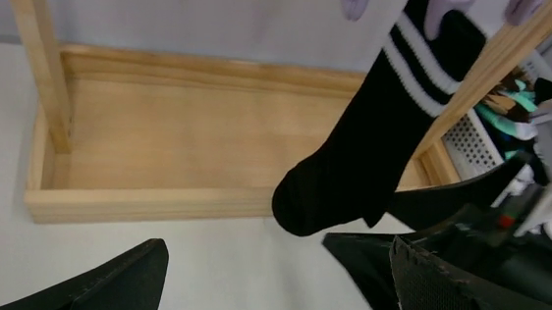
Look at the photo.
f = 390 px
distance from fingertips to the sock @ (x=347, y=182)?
19.2 centimeters.
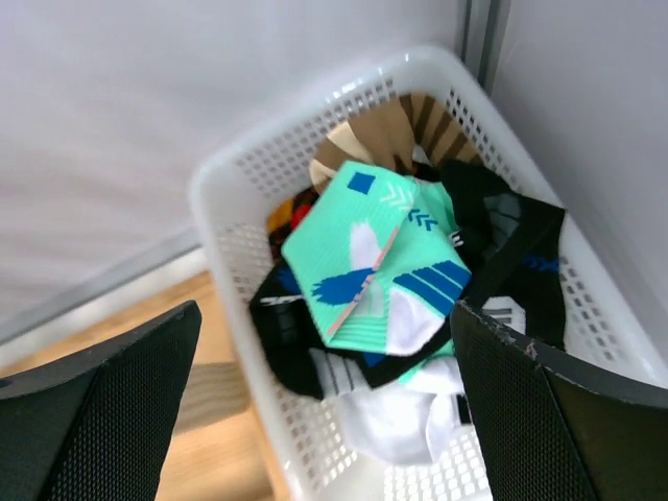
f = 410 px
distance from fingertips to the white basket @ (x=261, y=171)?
27.7 centimeters.
